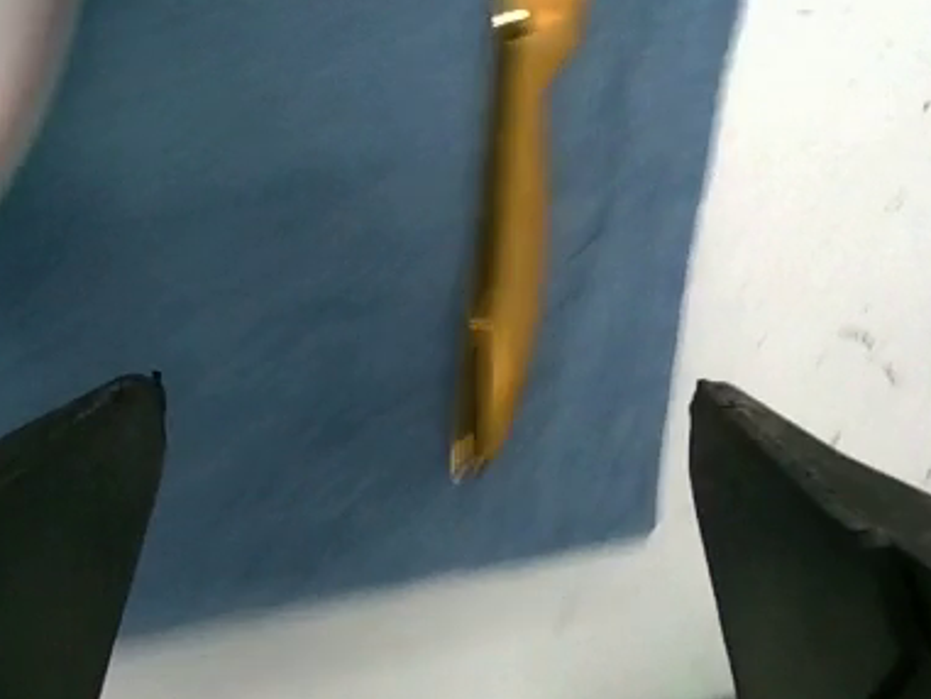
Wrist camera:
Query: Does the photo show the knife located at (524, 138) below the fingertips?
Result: no
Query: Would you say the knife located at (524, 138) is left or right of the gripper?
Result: right
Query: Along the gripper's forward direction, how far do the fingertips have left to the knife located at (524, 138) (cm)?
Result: 7.4
